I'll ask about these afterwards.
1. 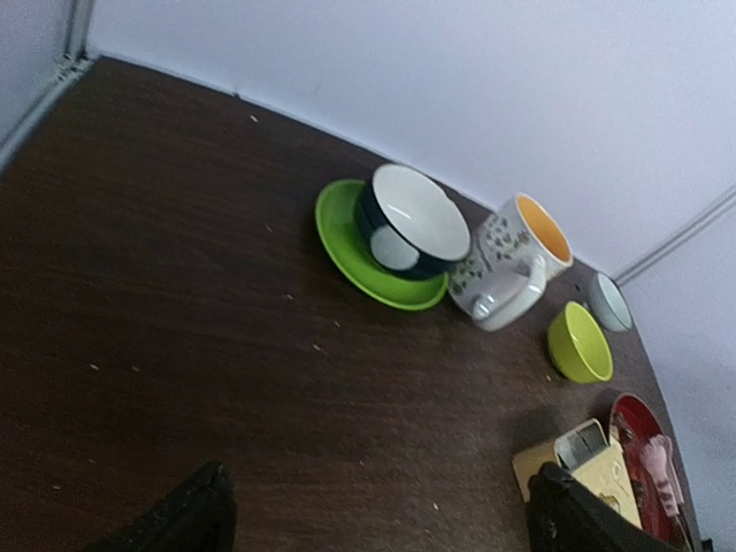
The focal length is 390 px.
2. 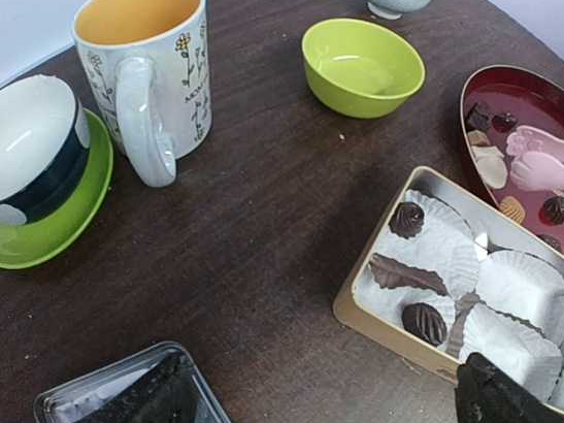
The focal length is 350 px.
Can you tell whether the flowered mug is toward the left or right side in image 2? left
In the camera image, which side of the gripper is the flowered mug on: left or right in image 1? right
